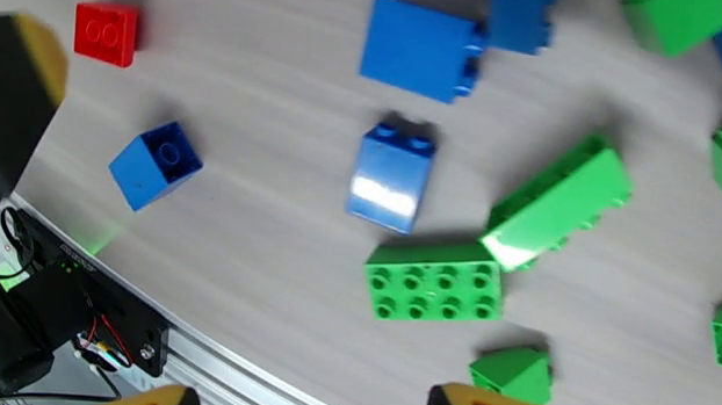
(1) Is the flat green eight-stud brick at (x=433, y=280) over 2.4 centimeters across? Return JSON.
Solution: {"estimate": true}
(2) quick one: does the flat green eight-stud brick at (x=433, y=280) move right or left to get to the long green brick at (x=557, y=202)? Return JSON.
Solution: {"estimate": "right"}
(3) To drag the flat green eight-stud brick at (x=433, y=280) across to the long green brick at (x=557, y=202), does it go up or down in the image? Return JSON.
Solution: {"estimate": "up"}
